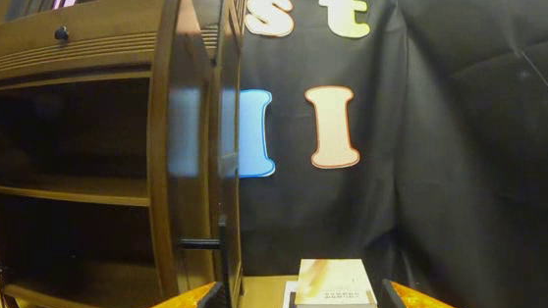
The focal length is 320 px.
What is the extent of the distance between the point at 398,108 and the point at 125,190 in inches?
39.45

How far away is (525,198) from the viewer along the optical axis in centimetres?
52.2

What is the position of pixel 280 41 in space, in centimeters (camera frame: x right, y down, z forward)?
(1.7, -47.5, 110.6)

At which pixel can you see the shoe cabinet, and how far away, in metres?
(97,168), 0.758 metres

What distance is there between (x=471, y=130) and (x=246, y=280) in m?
0.875

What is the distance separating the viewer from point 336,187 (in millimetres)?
1118

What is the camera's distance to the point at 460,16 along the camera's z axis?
0.736 m

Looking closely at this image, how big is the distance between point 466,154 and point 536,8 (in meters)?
0.486

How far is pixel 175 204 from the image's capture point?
0.659ft

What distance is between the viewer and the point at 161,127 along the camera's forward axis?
0.178 metres

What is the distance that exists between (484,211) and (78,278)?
103.2 cm

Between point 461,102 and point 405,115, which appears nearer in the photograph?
point 461,102

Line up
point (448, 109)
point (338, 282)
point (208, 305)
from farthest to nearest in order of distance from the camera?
point (448, 109), point (338, 282), point (208, 305)

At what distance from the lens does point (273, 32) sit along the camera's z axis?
1.108 meters

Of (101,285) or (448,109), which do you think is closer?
(101,285)

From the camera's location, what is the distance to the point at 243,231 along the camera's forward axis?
102.6 centimetres

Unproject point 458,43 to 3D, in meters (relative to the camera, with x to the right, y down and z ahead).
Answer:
(0.535, -0.375, 0.761)

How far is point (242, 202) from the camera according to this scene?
40.27 inches
